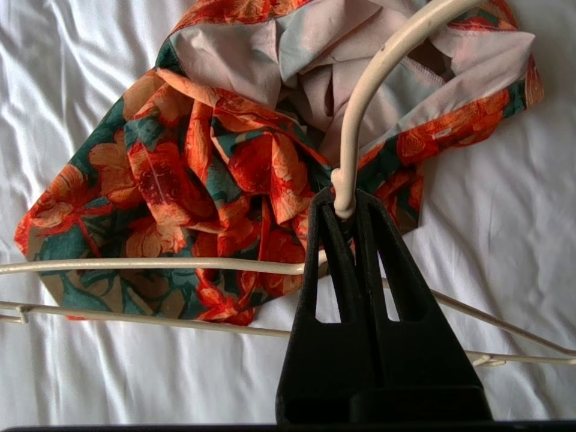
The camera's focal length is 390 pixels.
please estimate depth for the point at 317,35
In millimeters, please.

318 mm

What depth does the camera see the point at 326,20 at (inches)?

12.3 in

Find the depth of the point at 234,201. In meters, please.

0.336 m

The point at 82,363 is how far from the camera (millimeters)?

389 mm

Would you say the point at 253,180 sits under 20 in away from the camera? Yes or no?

yes

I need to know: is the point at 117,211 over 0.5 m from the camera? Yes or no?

no

